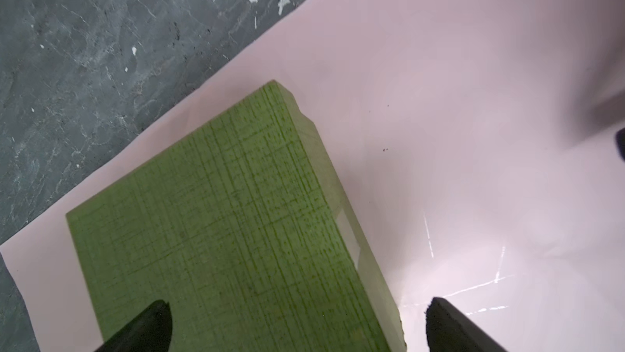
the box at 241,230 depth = 107mm.
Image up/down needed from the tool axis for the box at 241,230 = Up.
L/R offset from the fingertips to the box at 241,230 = Left by 23mm.
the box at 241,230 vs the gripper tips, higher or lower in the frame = Higher.
